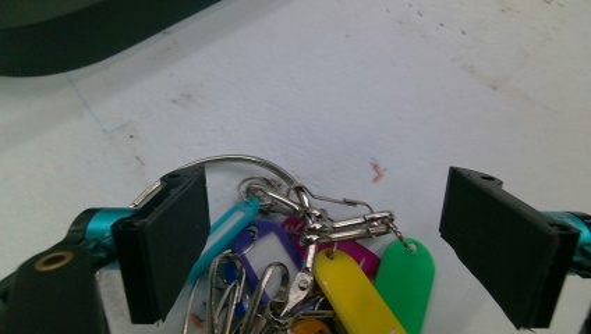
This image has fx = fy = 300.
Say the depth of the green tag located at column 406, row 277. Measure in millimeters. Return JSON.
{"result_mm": 115}
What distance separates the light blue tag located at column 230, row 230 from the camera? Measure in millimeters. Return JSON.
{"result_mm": 116}
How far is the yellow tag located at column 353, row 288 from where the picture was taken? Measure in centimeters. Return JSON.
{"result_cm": 10.5}
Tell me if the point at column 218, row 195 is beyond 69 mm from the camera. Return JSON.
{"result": true}
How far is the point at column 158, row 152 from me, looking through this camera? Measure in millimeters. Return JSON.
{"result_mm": 149}
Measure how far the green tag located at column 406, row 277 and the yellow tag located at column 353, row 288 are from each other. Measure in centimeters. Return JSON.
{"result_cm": 2.4}
